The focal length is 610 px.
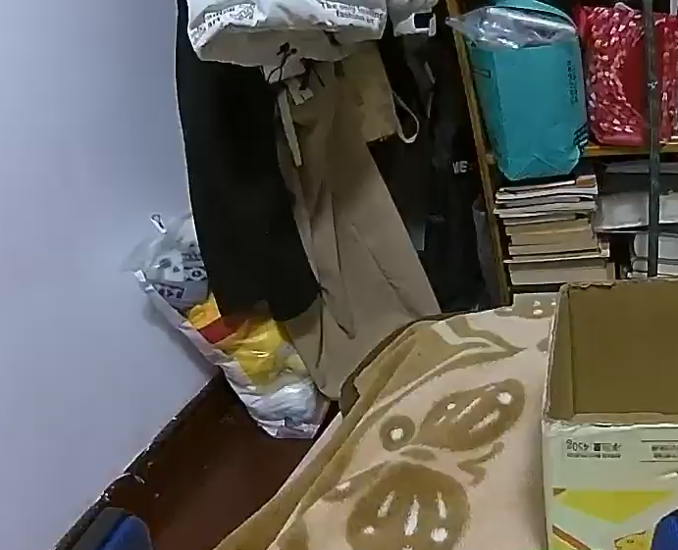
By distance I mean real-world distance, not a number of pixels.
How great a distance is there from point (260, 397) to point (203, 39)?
72.5 centimetres

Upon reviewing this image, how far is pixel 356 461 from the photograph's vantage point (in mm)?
463

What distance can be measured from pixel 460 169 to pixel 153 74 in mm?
651

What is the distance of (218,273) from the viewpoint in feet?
3.45

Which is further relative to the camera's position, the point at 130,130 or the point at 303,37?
the point at 130,130

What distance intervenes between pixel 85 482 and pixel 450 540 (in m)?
0.89

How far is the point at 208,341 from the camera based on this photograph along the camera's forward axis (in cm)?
111.0

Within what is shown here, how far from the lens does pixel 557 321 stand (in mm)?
326

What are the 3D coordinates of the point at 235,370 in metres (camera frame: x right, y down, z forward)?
(-0.204, 0.183, 1.171)

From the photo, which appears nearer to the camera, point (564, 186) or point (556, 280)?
point (564, 186)

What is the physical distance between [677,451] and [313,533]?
25.6 cm

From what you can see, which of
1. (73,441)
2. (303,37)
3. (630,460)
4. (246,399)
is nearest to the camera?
(630,460)

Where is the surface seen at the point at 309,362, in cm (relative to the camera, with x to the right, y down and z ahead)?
(-5.8, 16.9, 117.4)

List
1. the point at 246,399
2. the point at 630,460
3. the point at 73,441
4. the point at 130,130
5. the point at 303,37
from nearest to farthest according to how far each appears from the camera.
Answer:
the point at 630,460 → the point at 303,37 → the point at 73,441 → the point at 130,130 → the point at 246,399

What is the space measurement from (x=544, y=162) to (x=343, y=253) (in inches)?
15.98

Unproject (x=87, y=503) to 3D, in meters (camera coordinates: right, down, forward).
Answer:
(-0.488, 0.417, 1.022)

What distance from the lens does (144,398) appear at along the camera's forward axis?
115.7 centimetres

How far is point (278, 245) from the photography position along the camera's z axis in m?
1.05

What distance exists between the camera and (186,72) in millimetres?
1002

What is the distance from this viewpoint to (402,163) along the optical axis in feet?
3.87

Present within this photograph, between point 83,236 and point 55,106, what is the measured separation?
0.24 m

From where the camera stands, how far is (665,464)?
0.773 feet

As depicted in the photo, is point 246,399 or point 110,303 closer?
point 110,303
